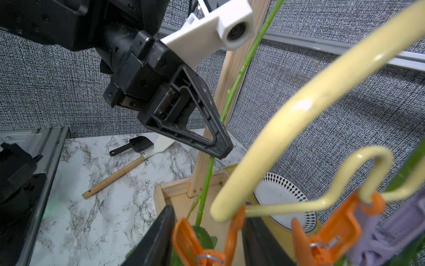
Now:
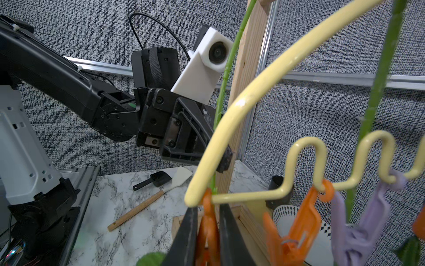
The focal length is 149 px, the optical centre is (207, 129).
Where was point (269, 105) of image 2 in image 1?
[260, 71]
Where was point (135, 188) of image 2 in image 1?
[112, 153]
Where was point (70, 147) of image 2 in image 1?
[24, 103]
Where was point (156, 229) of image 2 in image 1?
[137, 196]
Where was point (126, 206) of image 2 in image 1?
[103, 172]
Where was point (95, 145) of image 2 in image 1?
[58, 103]
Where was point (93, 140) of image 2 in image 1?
[55, 97]
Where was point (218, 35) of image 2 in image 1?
moved
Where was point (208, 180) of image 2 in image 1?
moved
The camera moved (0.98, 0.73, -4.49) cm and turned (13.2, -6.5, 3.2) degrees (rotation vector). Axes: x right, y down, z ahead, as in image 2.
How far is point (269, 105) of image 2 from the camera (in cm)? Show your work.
In image 1: (260, 71)
Lens distortion: small
Without the rotation = (260, 71) rotated by (-13.2, 6.5, -3.2) degrees = (273, 103)
Shift in x = 273 - 269 = 4 px, too small to triangulate
Estimated depth ~ 78.2 cm
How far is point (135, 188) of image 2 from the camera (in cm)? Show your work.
In image 1: (112, 153)
Lens distortion: small
Without the rotation = (112, 153) rotated by (-13.2, 6.5, -3.2) degrees = (131, 192)
Shift in x = 131 - 135 = -4 px, too small to triangulate
Estimated depth ~ 53.3 cm
